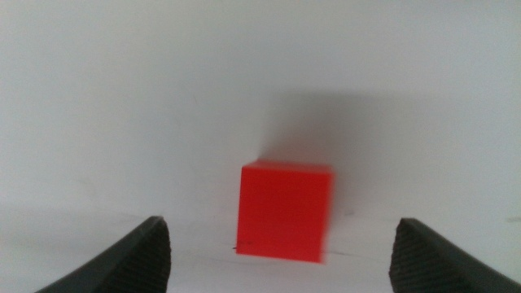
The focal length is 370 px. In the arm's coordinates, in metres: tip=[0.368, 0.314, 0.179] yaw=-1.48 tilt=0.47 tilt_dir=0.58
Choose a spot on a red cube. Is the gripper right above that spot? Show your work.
Red cube: pixel (286, 188)
Spot straight below the gripper: (308, 213)
Error right in the image ≈ -0.012 m
Error up in the image ≈ 0.013 m
Image right, in the arm's axes = (cos(yaw), sin(yaw)) = (cos(-1.48), sin(-1.48)) = (0.091, -0.996)
Image up, in the arm's axes = (-sin(yaw), cos(yaw)) = (0.996, 0.091)
Move = error right × image right + error up × image up = -0.012 × (0.091, -0.996) + 0.013 × (0.996, 0.091) = (0.012, 0.013) m
Goal = tip + move = (0.368, 0.314) + (0.012, 0.013) = (0.380, 0.327) m
Distance to move = √(0.012² + 0.013²) = 0.018 m
Lined up (within 0.02 m)? 0.018 < 0.02, so yes
